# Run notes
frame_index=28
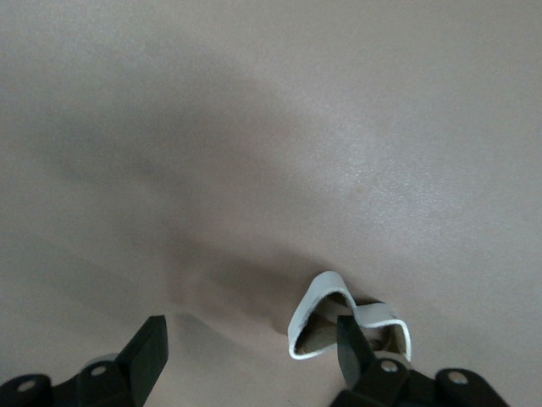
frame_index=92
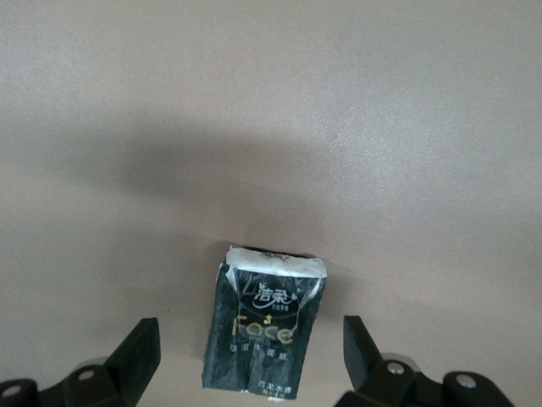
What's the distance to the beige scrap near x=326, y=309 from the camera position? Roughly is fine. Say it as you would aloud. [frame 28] six inches
